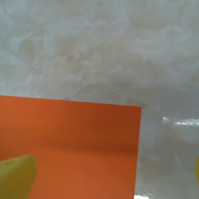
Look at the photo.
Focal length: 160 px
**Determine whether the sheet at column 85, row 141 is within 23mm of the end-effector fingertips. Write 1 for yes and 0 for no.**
0

